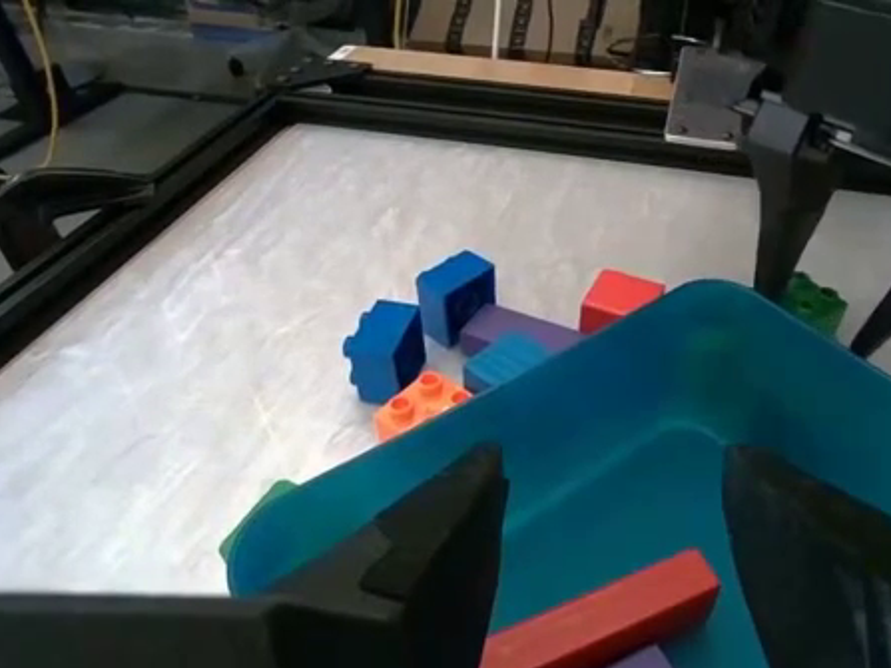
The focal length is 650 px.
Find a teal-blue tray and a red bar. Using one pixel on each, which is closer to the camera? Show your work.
Teal-blue tray: pixel (710, 375), depth ≈ 25.3 cm
Red bar: pixel (559, 647), depth ≈ 17.7 cm
Compare the depths: 17.7 < 25.3
Answer: red bar
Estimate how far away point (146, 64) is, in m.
3.018
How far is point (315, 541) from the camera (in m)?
0.170
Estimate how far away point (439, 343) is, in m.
0.302
